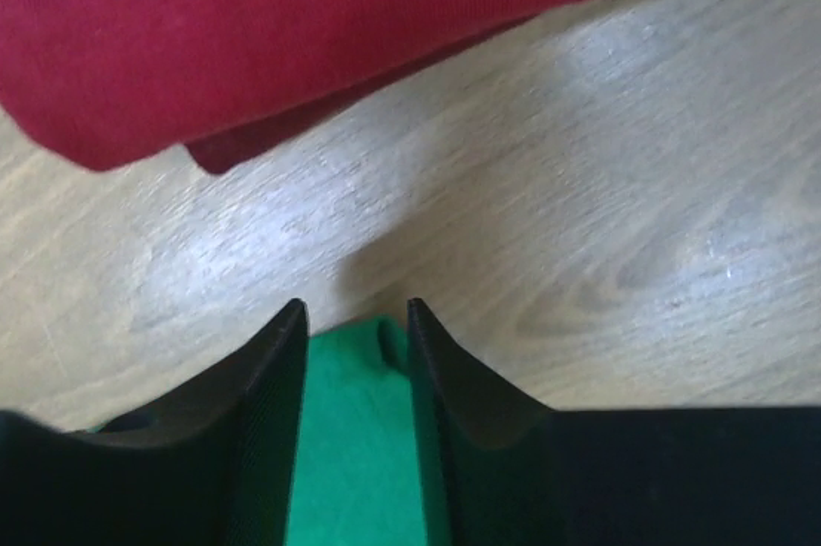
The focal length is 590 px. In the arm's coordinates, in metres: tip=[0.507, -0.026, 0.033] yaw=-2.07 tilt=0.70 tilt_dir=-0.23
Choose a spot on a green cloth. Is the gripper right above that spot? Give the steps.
Green cloth: at (355, 515)
Spot straight below the gripper: (369, 294)
Error right in the picture ≈ -0.007 m
Error up in the picture ≈ -0.075 m
Picture right, in the arm's axes = (cos(yaw), sin(yaw)) = (cos(-2.07), sin(-2.07)) = (-0.479, -0.878)
Picture up, in the arm's axes = (-sin(yaw), cos(yaw)) = (0.878, -0.479)
Move = error right × picture right + error up × picture up = -0.007 × (-0.479, -0.878) + (-0.075) × (0.878, -0.479) = (-0.062, 0.042) m
Goal = tip + move = (0.507, -0.026) + (-0.062, 0.042) = (0.445, 0.016) m
Length of the move = √((-0.062)² + 0.042²) = 0.075 m
Lined up (within 0.02 m)? 0.075 ≥ 0.02, so no
